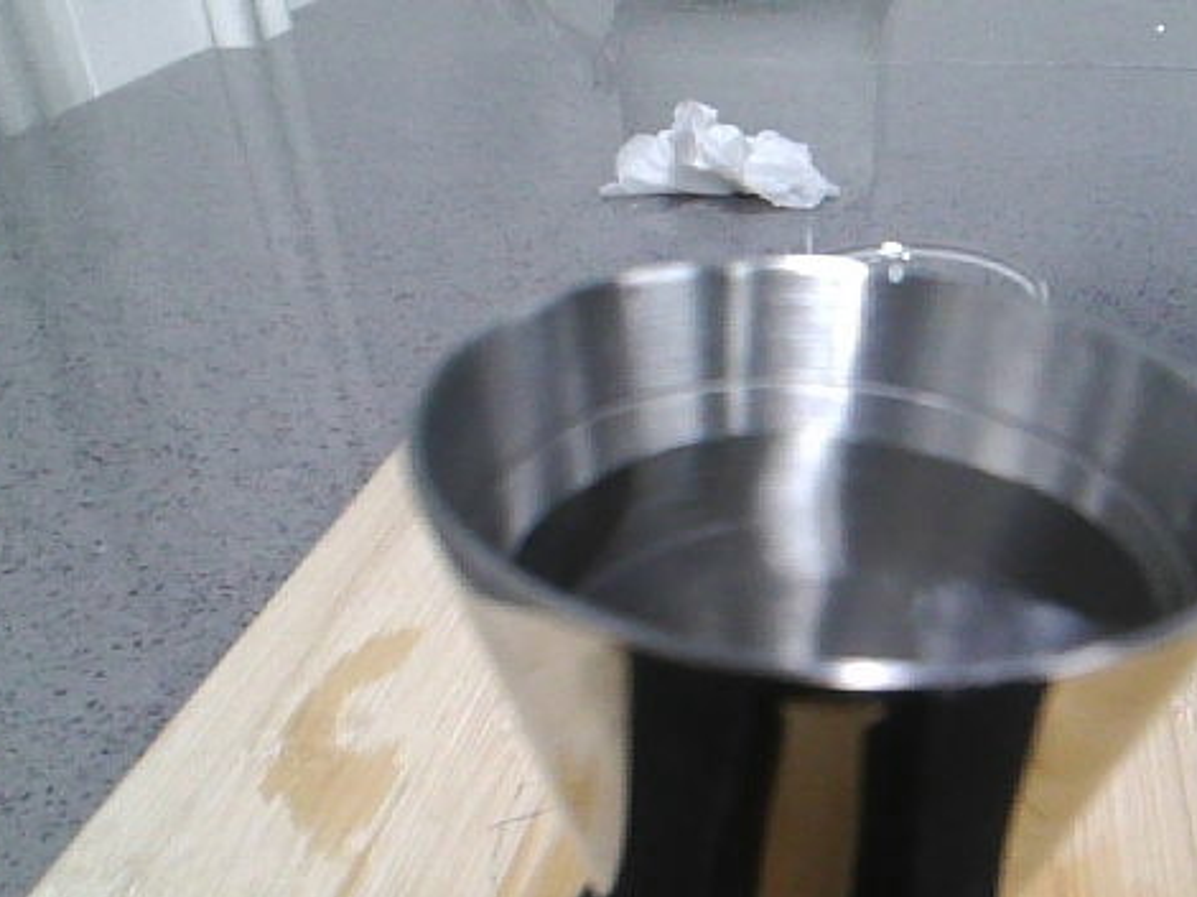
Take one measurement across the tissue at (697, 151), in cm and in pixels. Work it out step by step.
Physical size: about 7.7 cm
Endpoints: (623, 146), (811, 159)
Size in the image = sqrt((811 - 623)^2 + (159 - 146)^2) = 188 px
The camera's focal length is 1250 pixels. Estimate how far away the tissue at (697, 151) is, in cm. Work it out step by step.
Depth = focal length * physical size / size in the image = 1250 * 7.7 / 188 = 51.2 cm
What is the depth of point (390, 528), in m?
0.276
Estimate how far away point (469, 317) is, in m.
0.416
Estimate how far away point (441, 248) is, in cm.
46.6
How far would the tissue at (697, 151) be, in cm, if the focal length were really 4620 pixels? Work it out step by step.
Depth = focal length * physical size / size in the image = 4620 * 7.7 / 188 = 189.2 cm
